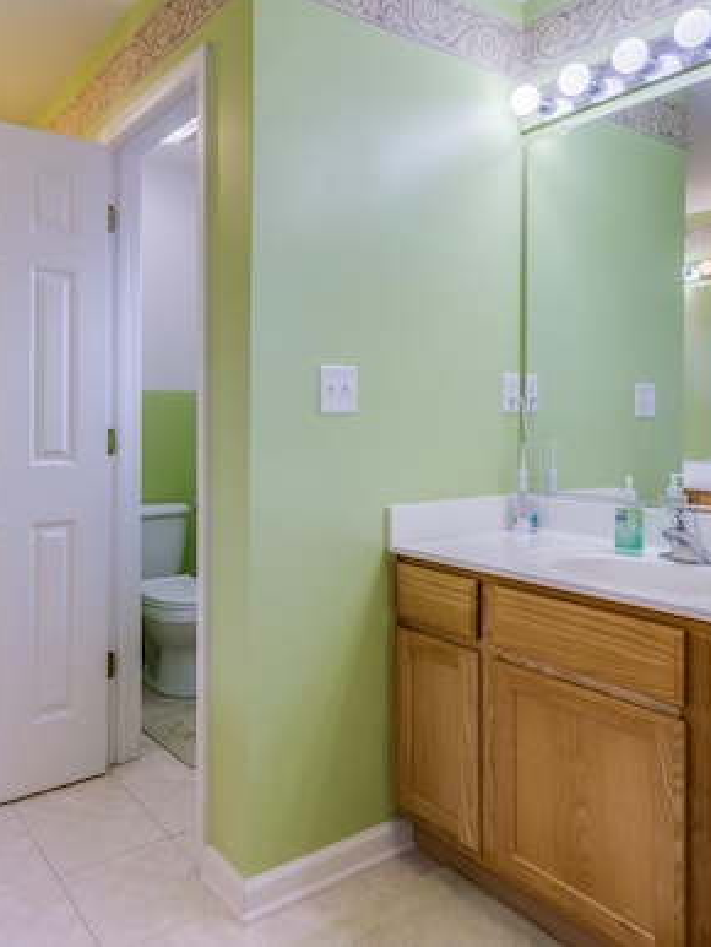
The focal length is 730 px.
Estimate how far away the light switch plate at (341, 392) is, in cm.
181.2
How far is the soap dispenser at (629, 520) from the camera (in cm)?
182.5
